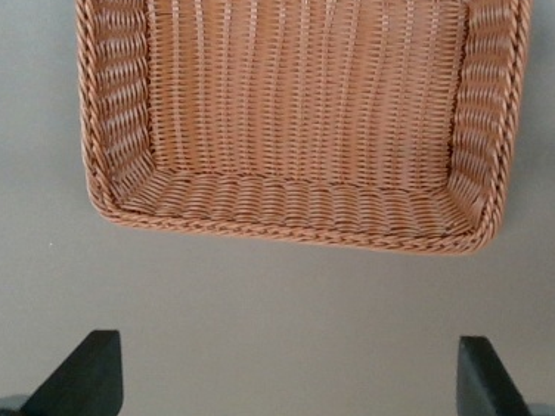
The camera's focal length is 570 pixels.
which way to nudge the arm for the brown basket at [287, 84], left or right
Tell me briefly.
To grasp the brown basket at [287, 84], the jaws have to slide left.
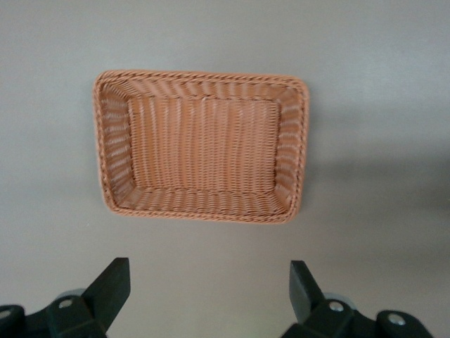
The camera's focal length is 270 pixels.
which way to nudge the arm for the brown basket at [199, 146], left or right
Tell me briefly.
To grasp the brown basket at [199, 146], the jaws have to slide left.
